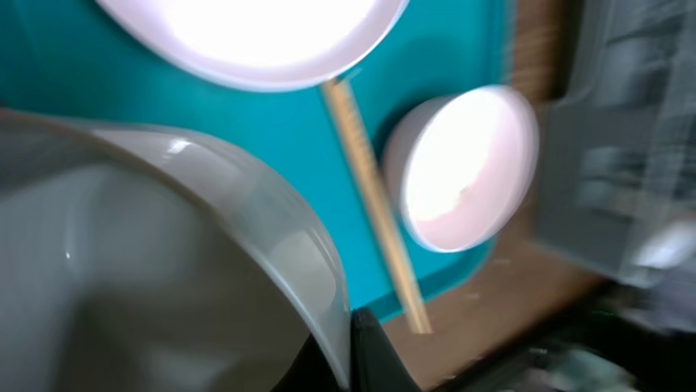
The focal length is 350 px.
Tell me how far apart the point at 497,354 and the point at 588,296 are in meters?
0.167

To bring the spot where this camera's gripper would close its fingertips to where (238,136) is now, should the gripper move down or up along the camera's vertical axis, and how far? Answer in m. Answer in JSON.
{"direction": "up", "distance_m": 0.070}

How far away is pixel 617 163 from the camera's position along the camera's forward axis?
296mm

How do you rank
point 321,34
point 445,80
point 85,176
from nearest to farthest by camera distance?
1. point 85,176
2. point 321,34
3. point 445,80

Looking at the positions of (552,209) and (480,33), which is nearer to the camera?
(480,33)

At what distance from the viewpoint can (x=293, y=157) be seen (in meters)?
0.232

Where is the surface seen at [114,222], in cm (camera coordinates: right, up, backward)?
(-6.9, -0.7, -10.3)

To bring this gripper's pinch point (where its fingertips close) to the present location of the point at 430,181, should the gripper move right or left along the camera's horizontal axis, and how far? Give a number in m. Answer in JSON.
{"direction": "right", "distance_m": 0.064}

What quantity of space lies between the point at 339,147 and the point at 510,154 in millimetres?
140

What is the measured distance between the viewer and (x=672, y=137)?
0.258m

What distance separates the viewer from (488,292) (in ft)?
1.290

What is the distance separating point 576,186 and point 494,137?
116 millimetres

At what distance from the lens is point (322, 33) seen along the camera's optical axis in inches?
8.17

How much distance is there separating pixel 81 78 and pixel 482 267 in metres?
0.363

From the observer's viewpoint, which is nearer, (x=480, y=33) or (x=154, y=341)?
(x=154, y=341)

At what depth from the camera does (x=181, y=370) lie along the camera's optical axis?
11.1 cm

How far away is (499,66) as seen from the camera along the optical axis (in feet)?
0.903

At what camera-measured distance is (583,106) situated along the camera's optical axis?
0.304m

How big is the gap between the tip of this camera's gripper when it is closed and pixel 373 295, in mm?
221

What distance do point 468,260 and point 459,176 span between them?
0.095 meters

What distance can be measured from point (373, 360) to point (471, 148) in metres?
0.254

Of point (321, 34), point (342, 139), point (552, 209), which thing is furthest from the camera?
point (552, 209)

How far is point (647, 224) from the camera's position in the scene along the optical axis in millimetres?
289

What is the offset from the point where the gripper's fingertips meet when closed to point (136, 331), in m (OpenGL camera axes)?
(-0.065, -0.008, -0.014)

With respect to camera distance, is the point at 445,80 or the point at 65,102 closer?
the point at 65,102

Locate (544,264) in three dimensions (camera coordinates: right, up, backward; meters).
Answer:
(0.237, -0.081, -0.427)

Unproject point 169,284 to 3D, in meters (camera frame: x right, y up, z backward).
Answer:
(-0.056, -0.027, -0.110)
